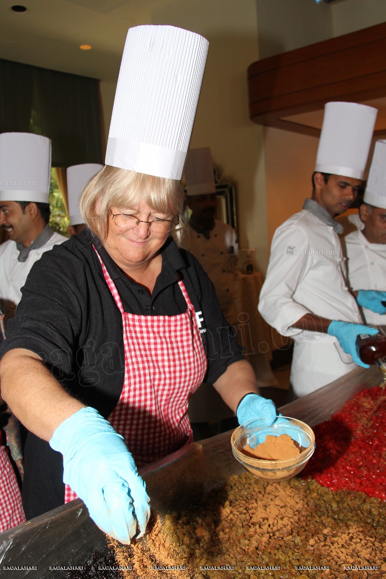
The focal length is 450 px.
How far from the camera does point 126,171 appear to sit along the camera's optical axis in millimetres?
1129

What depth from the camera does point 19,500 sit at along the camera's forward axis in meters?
1.45

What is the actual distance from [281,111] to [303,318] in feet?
8.47

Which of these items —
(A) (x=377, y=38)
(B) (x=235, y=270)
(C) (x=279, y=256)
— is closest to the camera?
(C) (x=279, y=256)

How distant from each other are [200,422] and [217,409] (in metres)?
0.23

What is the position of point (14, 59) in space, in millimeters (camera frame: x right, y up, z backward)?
(-2213, 2842, -5625)

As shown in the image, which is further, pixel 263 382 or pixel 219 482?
pixel 263 382

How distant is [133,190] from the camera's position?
1.10m

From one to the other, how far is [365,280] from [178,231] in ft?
5.79

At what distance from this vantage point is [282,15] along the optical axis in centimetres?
437

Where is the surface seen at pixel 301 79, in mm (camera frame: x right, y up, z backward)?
(907, 1751, -3819)

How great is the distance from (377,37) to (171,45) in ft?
10.0

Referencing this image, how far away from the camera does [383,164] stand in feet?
9.03

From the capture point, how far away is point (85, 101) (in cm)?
647

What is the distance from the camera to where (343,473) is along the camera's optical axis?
123 centimetres

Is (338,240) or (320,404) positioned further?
(338,240)

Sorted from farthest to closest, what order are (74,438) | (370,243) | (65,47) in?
(65,47), (370,243), (74,438)

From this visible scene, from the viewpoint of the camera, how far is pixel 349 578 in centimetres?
91

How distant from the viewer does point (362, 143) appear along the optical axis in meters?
2.48

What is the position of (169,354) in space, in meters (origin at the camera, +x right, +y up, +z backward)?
(-0.06, -0.18, -1.26)

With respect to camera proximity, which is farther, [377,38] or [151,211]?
[377,38]

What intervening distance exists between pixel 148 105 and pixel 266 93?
10.3 ft

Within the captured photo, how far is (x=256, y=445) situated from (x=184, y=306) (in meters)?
0.45
